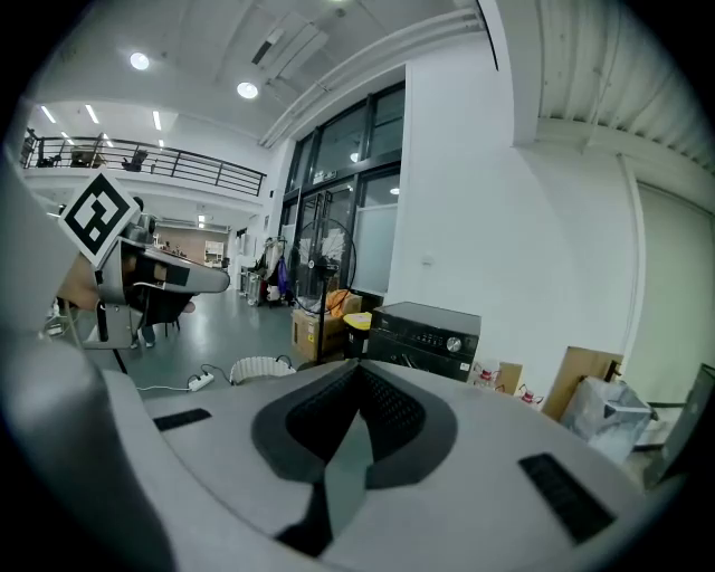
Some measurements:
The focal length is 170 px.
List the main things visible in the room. Fan, black front-loading appliance, cardboard box, white basket, power strip, windows, balcony railing, gripper, marker tag
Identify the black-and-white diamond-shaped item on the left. It is a square fiducial marker tag, turned on its corner.
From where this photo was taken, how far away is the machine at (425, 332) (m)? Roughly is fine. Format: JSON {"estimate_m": 0.8}
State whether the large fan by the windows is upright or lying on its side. The fan is standing upright.
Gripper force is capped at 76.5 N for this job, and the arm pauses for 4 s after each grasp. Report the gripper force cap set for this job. 76.5 N
